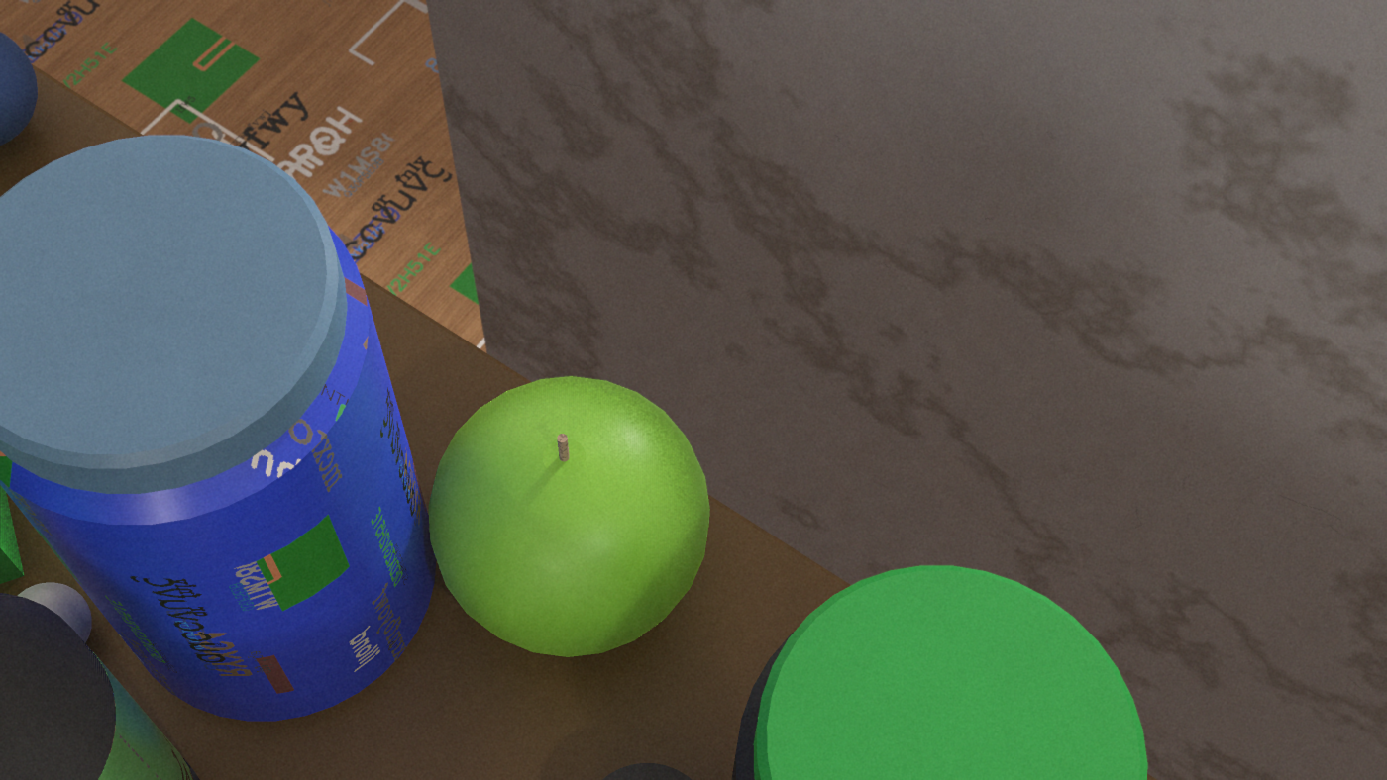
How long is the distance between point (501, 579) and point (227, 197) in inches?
4.64

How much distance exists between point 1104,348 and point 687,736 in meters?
0.35

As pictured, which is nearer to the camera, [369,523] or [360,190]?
[369,523]

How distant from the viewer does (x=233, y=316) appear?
1.067 feet

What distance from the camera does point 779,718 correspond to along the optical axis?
336 millimetres

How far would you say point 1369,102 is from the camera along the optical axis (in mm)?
532

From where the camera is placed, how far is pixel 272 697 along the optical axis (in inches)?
16.46

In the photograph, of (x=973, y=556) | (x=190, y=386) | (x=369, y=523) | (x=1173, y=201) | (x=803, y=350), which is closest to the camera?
(x=190, y=386)

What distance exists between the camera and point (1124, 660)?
3.030 ft

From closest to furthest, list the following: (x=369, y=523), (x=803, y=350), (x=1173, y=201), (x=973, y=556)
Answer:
1. (x=369, y=523)
2. (x=1173, y=201)
3. (x=803, y=350)
4. (x=973, y=556)

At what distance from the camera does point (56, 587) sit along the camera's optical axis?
43.7 cm

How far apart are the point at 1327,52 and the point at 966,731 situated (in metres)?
0.30

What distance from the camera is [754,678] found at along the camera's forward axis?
17.65 inches

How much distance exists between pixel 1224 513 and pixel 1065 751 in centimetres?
45.5

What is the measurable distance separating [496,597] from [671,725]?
0.07 metres

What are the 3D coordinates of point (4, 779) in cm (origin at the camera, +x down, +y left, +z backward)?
(7.5, 13.3, -31.8)

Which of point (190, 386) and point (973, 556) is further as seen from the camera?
point (973, 556)

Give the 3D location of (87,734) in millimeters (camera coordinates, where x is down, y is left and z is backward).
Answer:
(70, 123, -333)

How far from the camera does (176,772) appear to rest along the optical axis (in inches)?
15.61

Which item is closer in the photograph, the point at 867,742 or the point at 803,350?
the point at 867,742

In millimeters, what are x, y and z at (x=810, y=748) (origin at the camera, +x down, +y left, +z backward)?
(73, -24, -333)

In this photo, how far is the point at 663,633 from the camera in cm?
45.4

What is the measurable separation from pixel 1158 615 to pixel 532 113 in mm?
421
